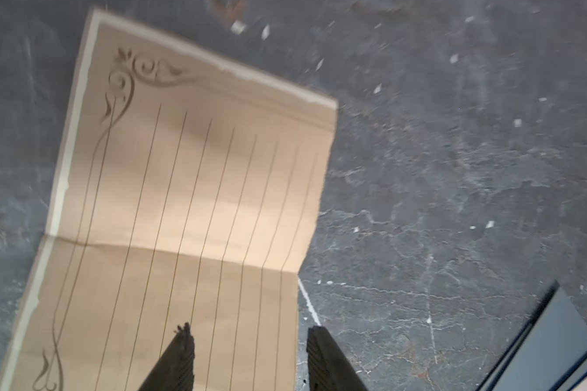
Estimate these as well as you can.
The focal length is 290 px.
Query: Determine whether the creased tan lined letter paper at column 186, row 186 is within 30 mm of the end-effector fingertips. Return a boolean.
Result: False
